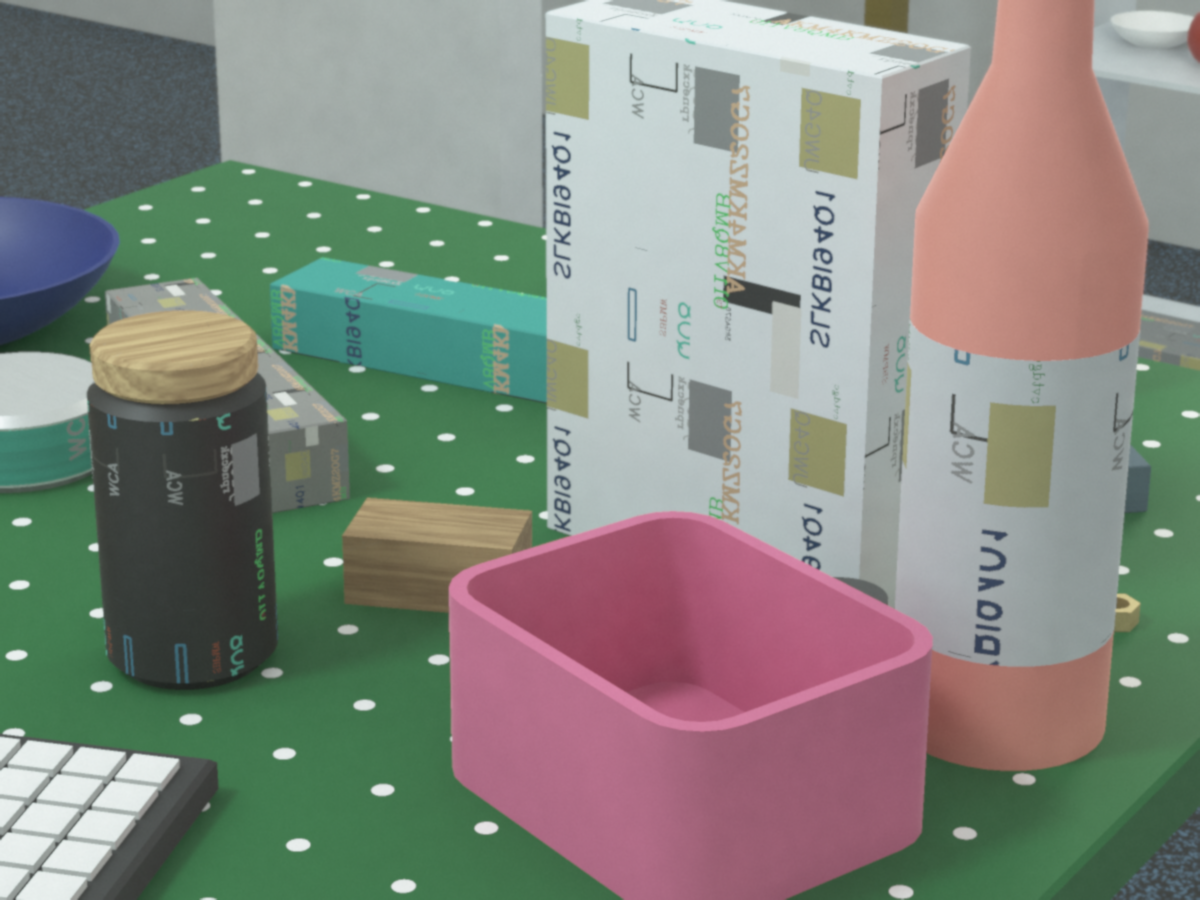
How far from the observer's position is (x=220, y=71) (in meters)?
2.904

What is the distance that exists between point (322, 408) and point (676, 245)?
0.194 m

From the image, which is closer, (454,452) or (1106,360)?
(1106,360)

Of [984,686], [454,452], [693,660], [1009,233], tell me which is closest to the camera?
[1009,233]

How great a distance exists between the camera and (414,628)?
3.312ft

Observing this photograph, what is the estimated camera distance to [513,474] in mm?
1148

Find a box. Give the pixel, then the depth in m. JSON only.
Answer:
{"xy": [737, 268], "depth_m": 0.990}

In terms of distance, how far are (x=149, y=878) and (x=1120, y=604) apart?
0.394 m

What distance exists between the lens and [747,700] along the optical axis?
93.9 cm

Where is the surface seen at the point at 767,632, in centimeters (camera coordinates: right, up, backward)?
(5.8, -6.3, -92.0)

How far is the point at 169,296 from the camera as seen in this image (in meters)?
1.250

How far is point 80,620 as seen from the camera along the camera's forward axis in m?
1.015

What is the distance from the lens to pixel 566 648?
93.1 centimetres

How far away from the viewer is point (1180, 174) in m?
3.865

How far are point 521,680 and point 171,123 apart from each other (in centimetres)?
375.7

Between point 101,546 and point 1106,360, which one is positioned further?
point 101,546

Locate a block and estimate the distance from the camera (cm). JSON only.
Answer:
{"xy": [423, 549], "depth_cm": 101.4}

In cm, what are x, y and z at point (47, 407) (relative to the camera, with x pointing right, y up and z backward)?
(-23.4, 1.8, -112.3)
